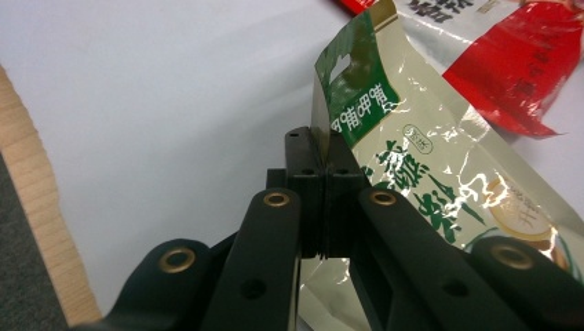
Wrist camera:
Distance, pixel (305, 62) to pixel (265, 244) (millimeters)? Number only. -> 124
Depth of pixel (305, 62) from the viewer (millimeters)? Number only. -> 161
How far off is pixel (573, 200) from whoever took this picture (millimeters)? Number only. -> 159
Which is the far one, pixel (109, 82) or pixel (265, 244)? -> pixel (109, 82)
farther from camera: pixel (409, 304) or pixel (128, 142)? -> pixel (128, 142)
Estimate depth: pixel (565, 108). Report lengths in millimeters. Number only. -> 184
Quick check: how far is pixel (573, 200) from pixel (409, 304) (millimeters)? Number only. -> 170
